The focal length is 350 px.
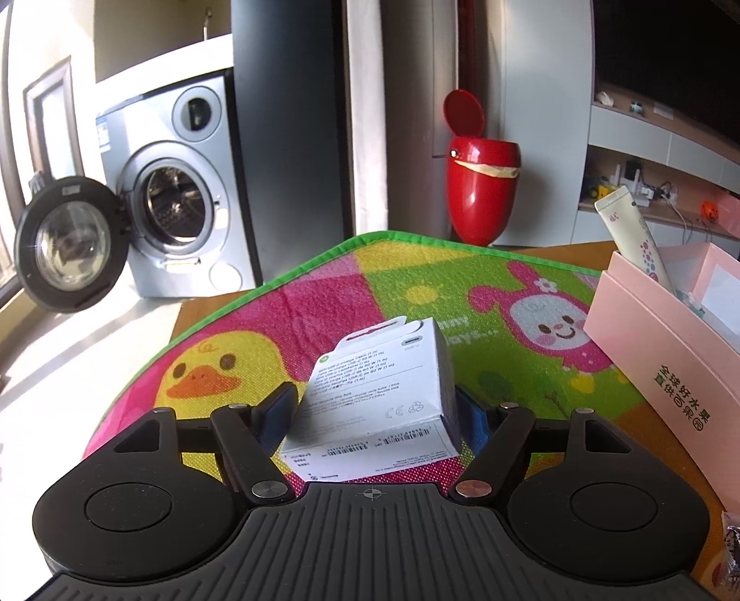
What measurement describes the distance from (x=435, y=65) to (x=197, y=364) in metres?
1.25

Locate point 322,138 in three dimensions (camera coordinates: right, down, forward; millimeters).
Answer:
(-148, -500, 951)

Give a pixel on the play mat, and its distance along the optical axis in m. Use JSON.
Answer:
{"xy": [324, 305], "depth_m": 0.262}

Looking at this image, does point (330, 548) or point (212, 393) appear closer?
point (330, 548)

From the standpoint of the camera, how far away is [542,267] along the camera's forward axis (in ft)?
1.00

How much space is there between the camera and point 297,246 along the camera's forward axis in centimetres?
116.2

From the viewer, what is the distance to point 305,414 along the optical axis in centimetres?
13.7

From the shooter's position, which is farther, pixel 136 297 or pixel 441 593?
pixel 136 297

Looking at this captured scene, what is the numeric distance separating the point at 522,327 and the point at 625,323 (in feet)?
0.26

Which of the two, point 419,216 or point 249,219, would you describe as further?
point 419,216

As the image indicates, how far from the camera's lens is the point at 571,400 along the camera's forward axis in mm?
177

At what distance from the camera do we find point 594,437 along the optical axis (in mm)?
76

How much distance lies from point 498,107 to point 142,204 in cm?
152.8

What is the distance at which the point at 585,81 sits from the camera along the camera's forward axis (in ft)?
3.57

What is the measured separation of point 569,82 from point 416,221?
0.99 m

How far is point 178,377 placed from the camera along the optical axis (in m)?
0.20

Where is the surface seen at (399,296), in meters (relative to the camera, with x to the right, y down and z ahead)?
(0.022, -0.007, 0.272)

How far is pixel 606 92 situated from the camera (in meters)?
1.17
